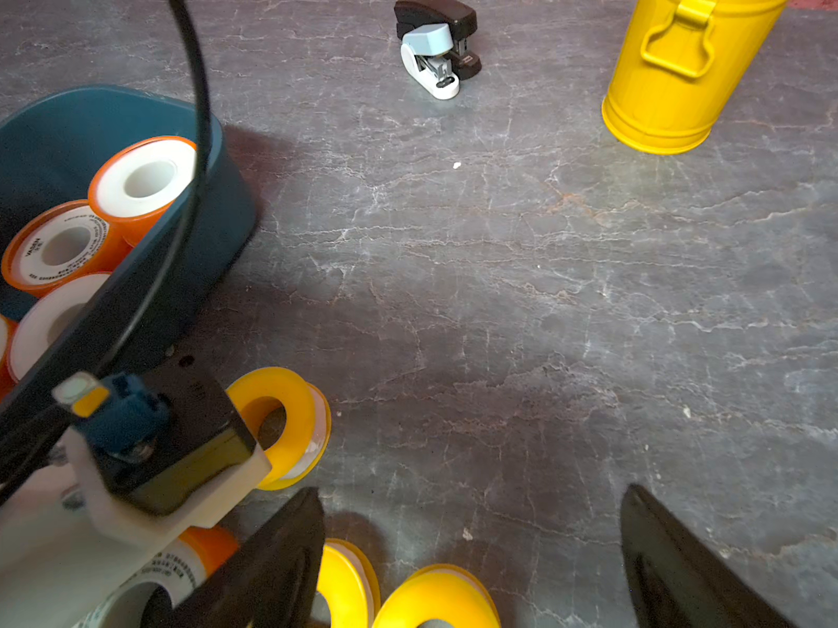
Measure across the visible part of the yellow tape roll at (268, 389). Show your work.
Actual span ~ 5.9 cm
Opposite edges: (267, 367), (303, 476)
Span in pixels = sqrt((303 - 267)**2 + (476 - 367)**2) = 115 px
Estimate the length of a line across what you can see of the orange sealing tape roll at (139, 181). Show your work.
Actual span ~ 6.8 cm
Opposite edges: (106, 219), (181, 137)
Span in pixels = sqrt((181 - 106)**2 + (219 - 137)**2) = 111 px
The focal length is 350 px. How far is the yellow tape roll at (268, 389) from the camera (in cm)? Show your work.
Depth = focal length * actual span / span in pixels = 350 * 5.9 / 115 = 18.0 cm
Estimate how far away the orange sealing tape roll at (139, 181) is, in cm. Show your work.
Depth = focal length * actual span / span in pixels = 350 * 6.8 / 111 = 21.4 cm
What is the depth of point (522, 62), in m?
0.35
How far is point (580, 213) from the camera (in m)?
0.27
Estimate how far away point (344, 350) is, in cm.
22.8
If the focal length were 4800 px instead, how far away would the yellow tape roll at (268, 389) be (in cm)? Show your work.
Depth = focal length * actual span / span in pixels = 4800 * 5.9 / 115 = 246.3 cm
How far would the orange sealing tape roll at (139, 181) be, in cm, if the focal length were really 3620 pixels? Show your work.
Depth = focal length * actual span / span in pixels = 3620 * 6.8 / 111 = 221.8 cm
